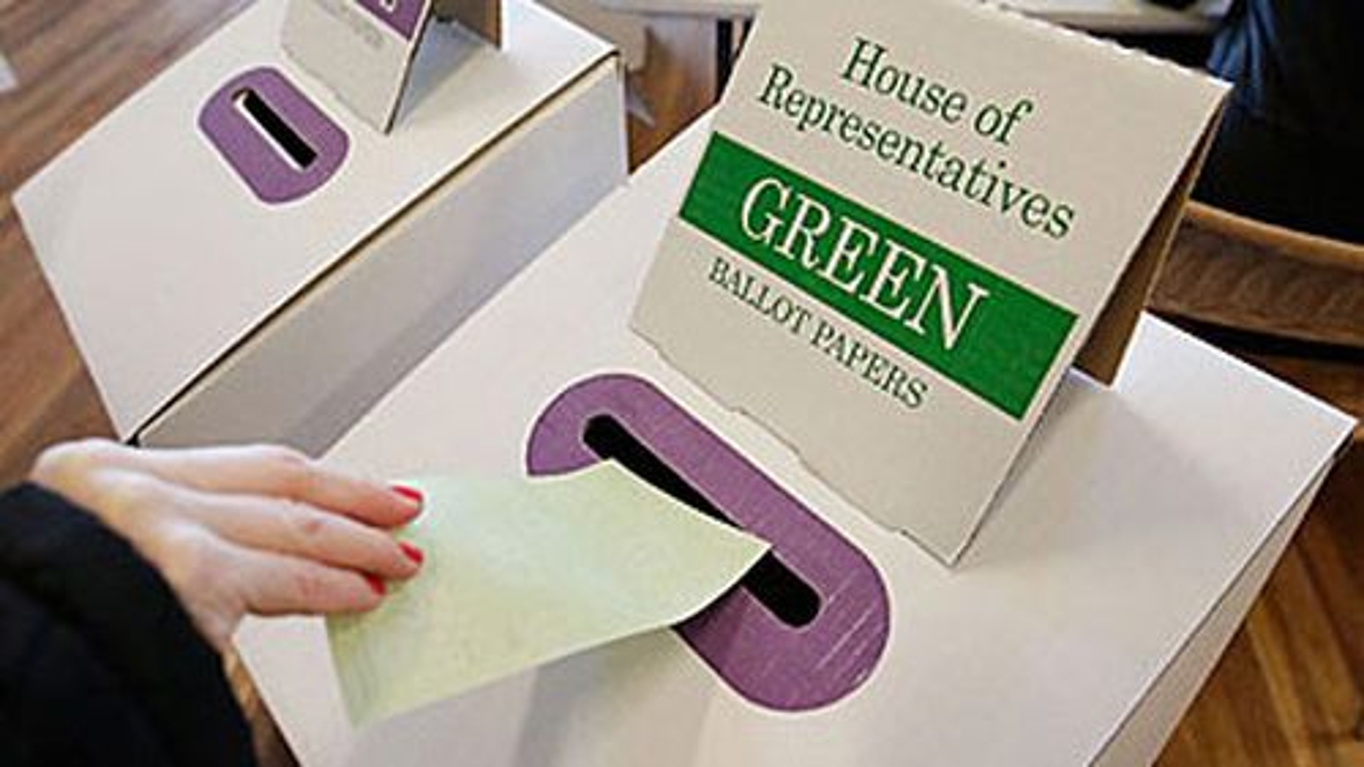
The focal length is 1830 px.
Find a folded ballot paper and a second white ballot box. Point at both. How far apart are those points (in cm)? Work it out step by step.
Folded ballot paper: at (530, 585), depth ≈ 76.2 cm
Second white ballot box: at (836, 580), depth ≈ 79.6 cm
Offset in the image plane ≈ 13.0 cm
Depth offset = 79.6 − 76.2 = 3.4 cm
Straight-line distance = √(offset in the image plane² + depth offset²) = √(13.0² + 3.4²) = 13.4 cm
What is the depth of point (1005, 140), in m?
0.76
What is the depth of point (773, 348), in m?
0.85
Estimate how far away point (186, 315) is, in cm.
104.0
